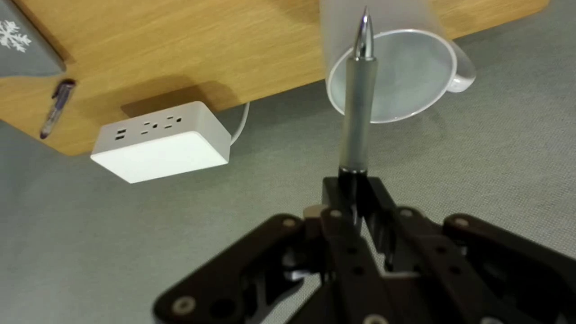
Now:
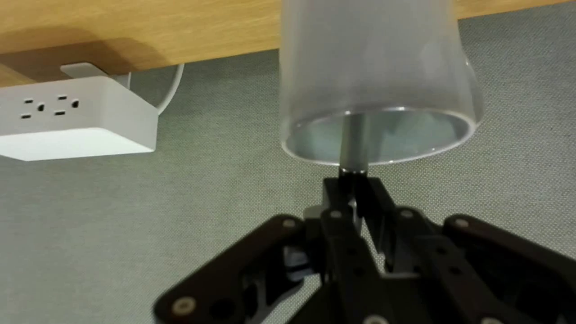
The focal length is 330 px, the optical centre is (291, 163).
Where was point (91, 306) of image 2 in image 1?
hidden
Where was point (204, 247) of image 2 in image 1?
hidden
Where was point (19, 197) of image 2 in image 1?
[111, 235]
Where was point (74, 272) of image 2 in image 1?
[151, 293]
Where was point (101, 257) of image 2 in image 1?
[176, 276]
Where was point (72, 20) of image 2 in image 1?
[181, 69]
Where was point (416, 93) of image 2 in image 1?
[406, 24]
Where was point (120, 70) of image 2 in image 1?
hidden
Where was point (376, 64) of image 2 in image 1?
[380, 15]
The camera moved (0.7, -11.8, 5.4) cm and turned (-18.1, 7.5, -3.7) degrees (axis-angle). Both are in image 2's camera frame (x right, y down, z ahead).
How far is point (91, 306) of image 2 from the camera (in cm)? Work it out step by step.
Same point in image 1: hidden, so can't triangulate
Depth ~ 40.3 cm
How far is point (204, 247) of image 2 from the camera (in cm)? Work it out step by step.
Same point in image 1: hidden, so can't triangulate
Depth ~ 38.4 cm
